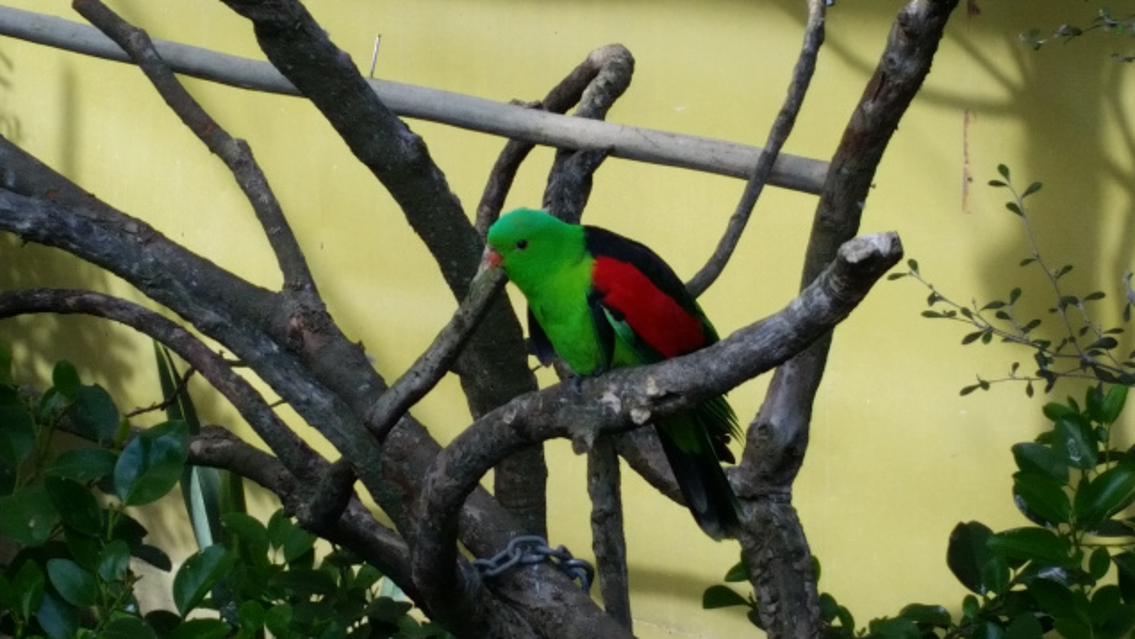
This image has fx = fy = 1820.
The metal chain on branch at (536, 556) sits 1.41 m from the camera.
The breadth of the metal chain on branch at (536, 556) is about 0.02 m.
